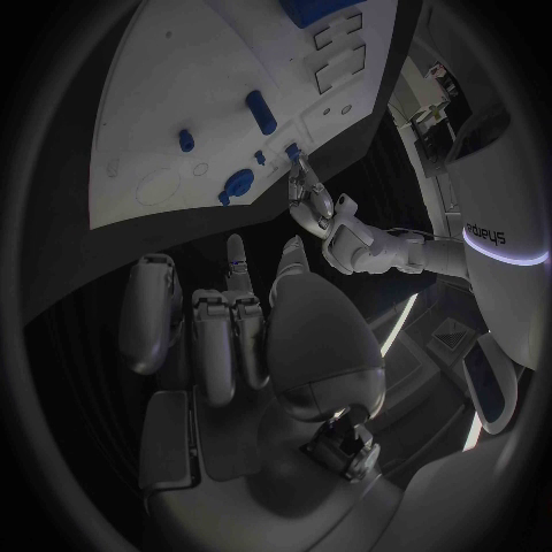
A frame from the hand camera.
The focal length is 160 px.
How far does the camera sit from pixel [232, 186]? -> 26.3 cm
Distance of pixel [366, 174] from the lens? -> 123.9 cm
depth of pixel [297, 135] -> 22.7 cm
